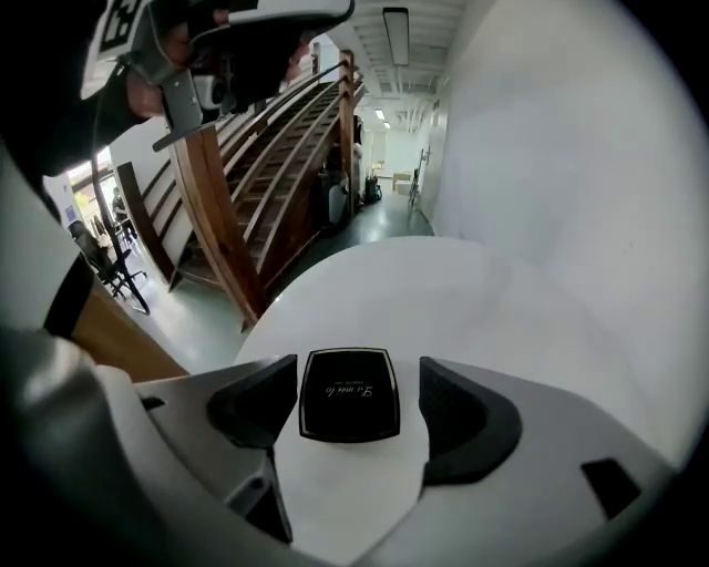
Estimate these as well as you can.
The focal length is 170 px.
Is it the case that pixel column 248, row 186 lies farther from the camera than pixel column 485, row 332? Answer: Yes
Can you tell how much farther the camera is from pixel column 360, row 162 than from pixel column 448, row 245 (metres)? Leave out the unit. Answer: 2.19
Please determine whether pixel column 268, row 185 is closer to the camera than pixel column 384, row 215. Answer: Yes
Let me know whether pixel column 351, row 229 is farther from the camera than 5 metres. Answer: No
